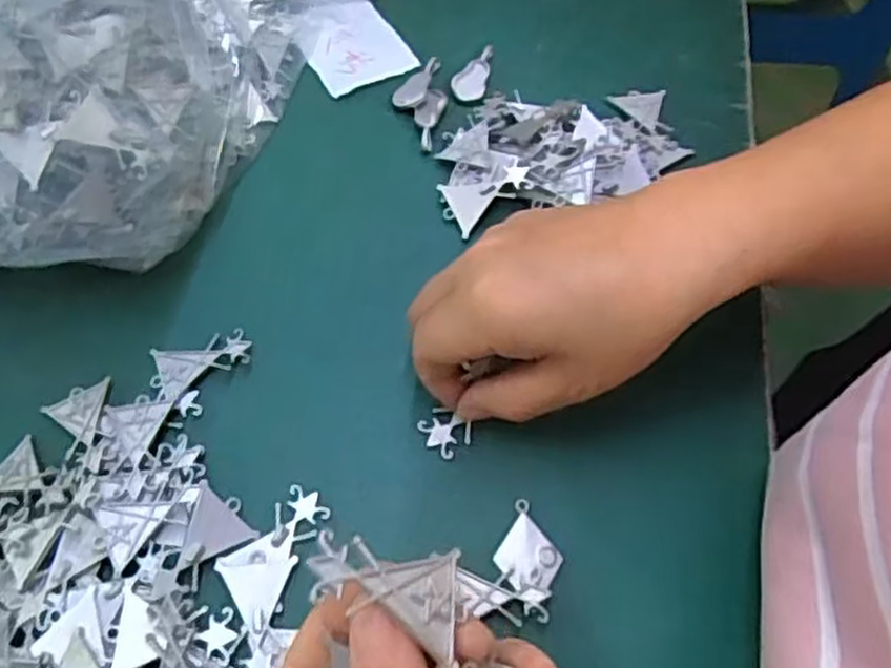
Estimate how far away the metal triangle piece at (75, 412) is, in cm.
33.9
